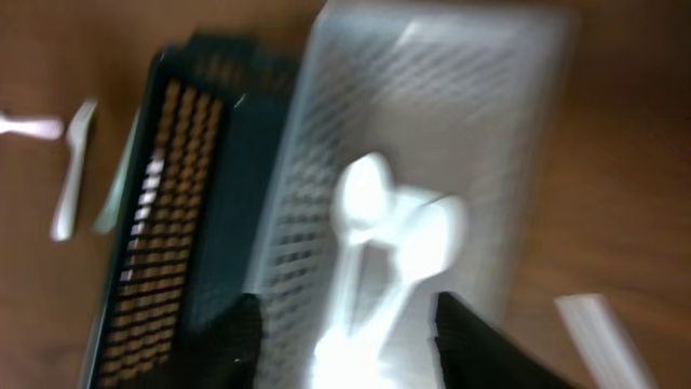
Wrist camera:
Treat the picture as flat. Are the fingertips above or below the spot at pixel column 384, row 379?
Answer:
Above.
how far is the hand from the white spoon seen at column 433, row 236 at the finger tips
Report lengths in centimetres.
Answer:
17.3 cm.
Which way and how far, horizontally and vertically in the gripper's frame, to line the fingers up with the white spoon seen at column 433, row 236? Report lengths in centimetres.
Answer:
6.5 cm right, then 6.3 cm down.
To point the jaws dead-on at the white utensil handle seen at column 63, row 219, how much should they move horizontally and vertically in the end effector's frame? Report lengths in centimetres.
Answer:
31.7 cm left, then 11.9 cm down.
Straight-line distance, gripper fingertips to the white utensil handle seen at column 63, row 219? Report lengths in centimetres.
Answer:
43.2 cm.
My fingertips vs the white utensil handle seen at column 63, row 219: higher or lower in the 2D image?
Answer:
Lower.
